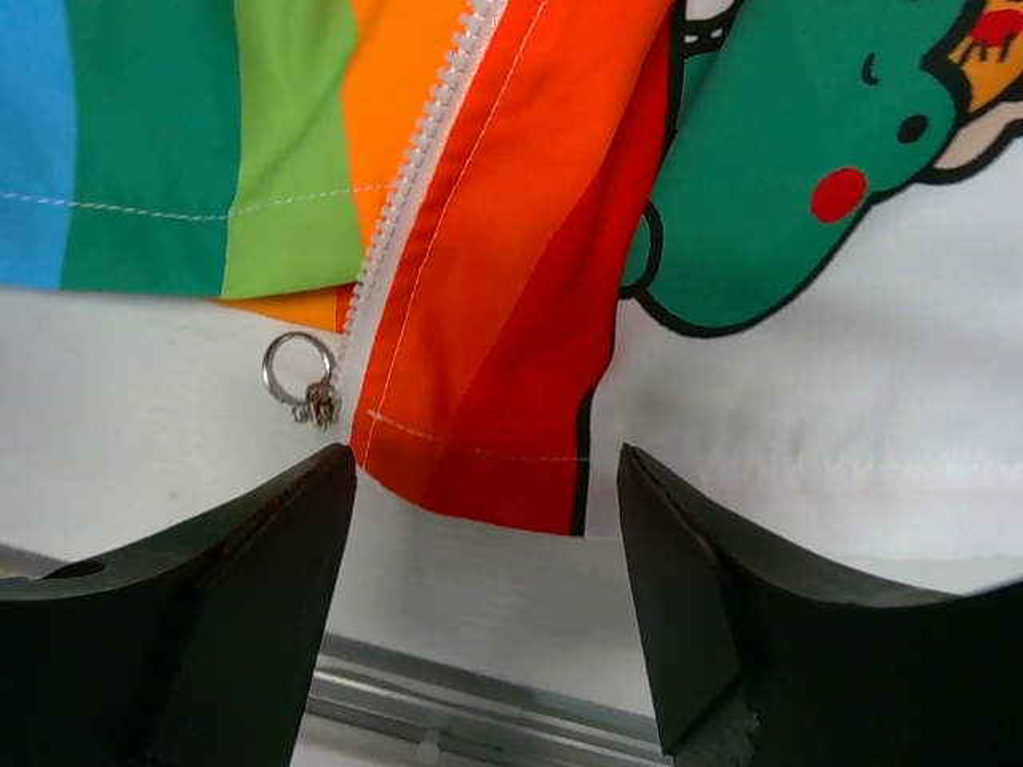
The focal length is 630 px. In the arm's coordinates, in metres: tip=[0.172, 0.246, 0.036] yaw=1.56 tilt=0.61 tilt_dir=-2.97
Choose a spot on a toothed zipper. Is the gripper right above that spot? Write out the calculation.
Toothed zipper: at (419, 144)
Where the gripper would land: (493, 444)
Gap right in the picture: about -0.016 m
Gap up in the picture: about 0.072 m
Picture right, in the arm's axes = (cos(yaw), sin(yaw)) = (cos(1.56), sin(1.56)) = (0.011, 1.000)
Picture up, in the arm's axes = (-sin(yaw), cos(yaw)) = (-1.000, 0.011)
Move = gap right * picture right + gap up * picture up = -0.016 * (0.011, 1.000) + 0.072 * (-1.000, 0.011) = (-0.072, -0.015) m
New position = tip + move = (0.172, 0.246) + (-0.072, -0.015) = (0.100, 0.231) m
Length of the move = sqrt((-0.072)^2 + (-0.015)^2) = 0.074 m
Lined up (within 0.02 m)? 0.074 >= 0.02, so no
